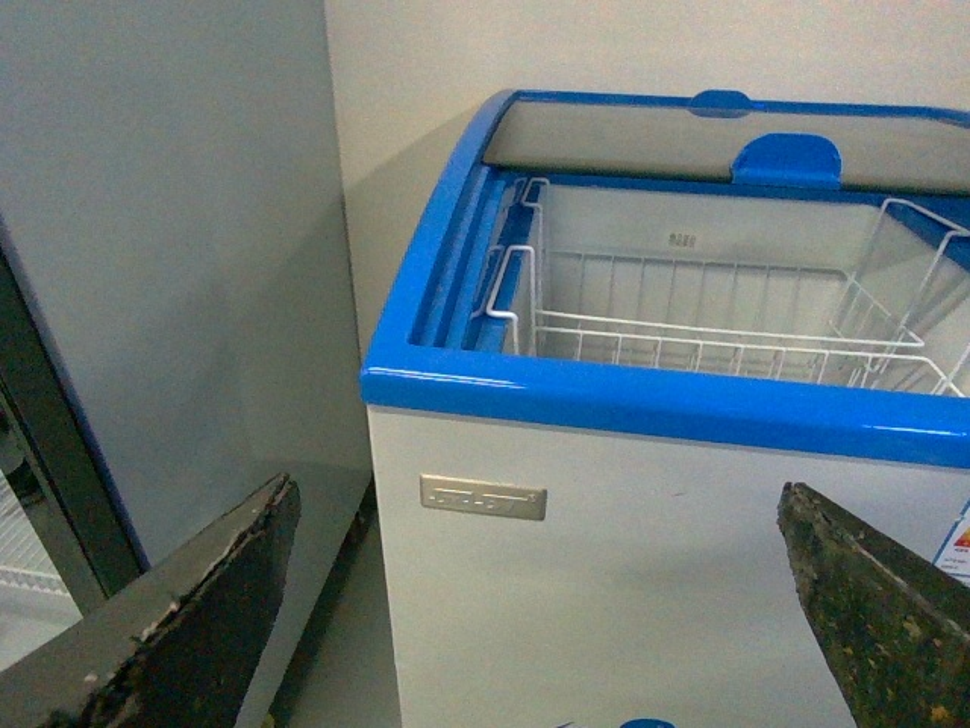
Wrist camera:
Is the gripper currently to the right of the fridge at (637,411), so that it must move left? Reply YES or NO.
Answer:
NO
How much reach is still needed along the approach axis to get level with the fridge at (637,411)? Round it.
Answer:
about 16 centimeters
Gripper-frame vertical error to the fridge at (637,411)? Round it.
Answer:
9 centimeters down
